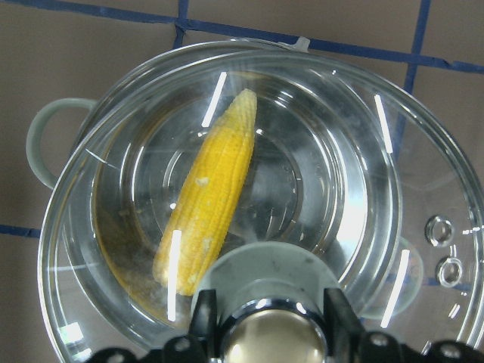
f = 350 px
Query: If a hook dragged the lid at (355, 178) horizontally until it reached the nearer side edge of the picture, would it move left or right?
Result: Right.
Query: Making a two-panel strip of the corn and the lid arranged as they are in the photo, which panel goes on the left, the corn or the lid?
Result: The corn.
